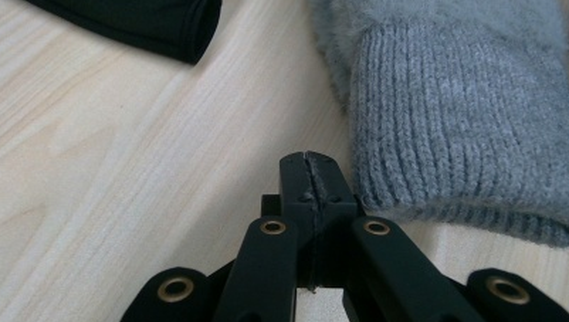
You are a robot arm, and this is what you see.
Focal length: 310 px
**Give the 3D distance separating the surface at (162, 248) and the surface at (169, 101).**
Roughly 69 mm in a straight line.

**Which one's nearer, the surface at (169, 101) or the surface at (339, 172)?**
The surface at (339, 172), by the look of it.

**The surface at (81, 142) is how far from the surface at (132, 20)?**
Best guess: 62 mm.

